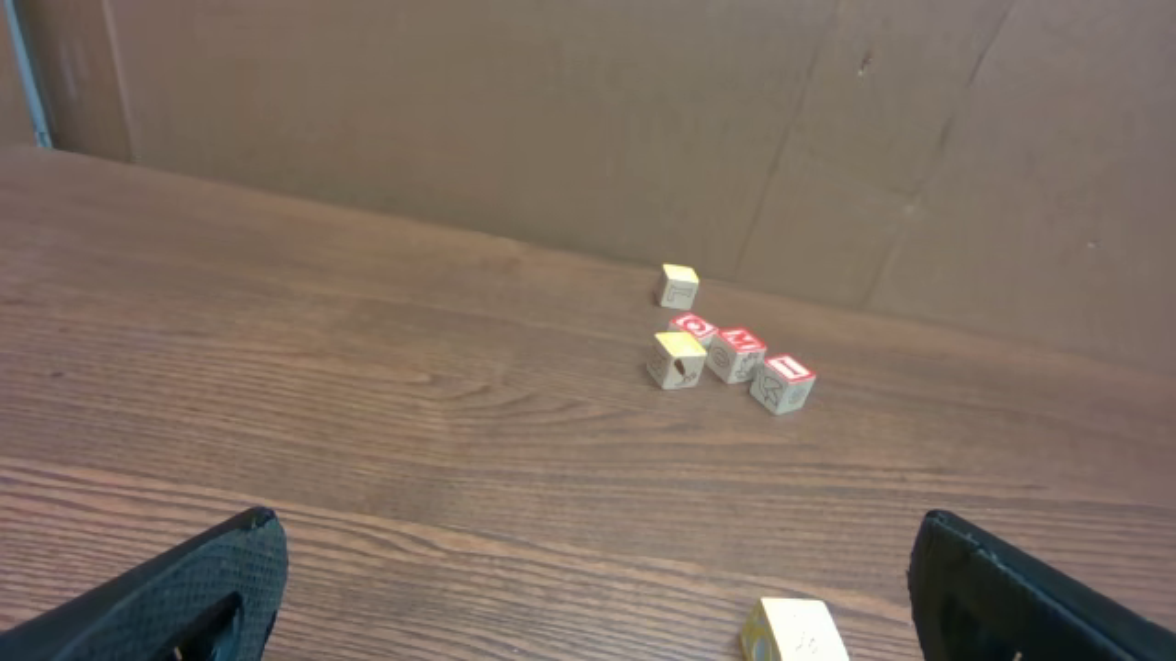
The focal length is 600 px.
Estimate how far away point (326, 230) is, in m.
0.544
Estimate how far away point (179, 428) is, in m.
0.310
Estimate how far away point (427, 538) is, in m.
0.284
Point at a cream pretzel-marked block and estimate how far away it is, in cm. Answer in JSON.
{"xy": [675, 364], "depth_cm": 42.0}
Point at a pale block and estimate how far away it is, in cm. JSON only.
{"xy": [675, 291], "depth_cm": 53.2}
